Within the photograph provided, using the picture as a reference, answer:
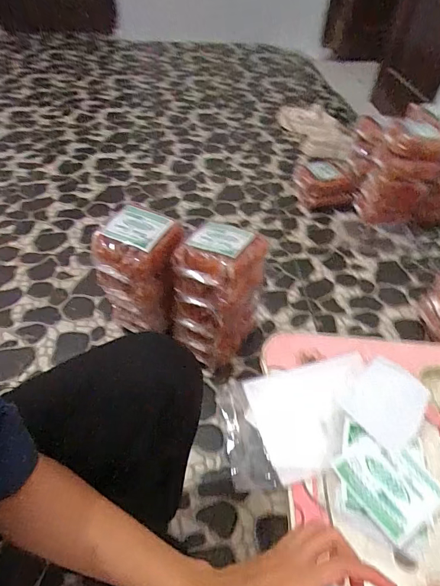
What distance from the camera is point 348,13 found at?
4.779ft

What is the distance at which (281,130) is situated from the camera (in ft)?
4.526

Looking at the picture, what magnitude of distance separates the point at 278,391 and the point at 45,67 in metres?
1.559

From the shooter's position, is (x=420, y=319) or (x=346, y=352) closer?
(x=346, y=352)

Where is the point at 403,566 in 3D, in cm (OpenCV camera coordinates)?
(18.8, 28.0, 37.7)

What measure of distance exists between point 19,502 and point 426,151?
3.580 ft

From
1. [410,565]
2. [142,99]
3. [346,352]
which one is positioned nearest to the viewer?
[410,565]

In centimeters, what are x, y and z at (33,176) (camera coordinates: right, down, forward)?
(-55.5, -34.8, 109.8)

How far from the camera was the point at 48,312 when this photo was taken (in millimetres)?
835

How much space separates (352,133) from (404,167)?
392mm

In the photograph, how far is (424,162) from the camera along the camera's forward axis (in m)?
0.965

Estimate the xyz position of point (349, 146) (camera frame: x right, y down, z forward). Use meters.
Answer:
(0.451, -0.510, 1.282)

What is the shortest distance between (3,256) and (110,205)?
0.313m

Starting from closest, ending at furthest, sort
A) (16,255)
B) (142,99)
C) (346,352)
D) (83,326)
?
(346,352) < (83,326) < (16,255) < (142,99)

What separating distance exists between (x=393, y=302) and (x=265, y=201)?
0.486 m

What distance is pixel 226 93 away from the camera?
1.505 m

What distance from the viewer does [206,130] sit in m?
1.383

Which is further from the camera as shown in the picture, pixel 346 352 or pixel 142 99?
pixel 142 99

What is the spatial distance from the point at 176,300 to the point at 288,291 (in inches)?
14.59

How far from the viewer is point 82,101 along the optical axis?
131.9cm

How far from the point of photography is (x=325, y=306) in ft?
3.001

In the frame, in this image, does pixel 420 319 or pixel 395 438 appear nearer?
pixel 395 438

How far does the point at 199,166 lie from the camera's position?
123.4cm
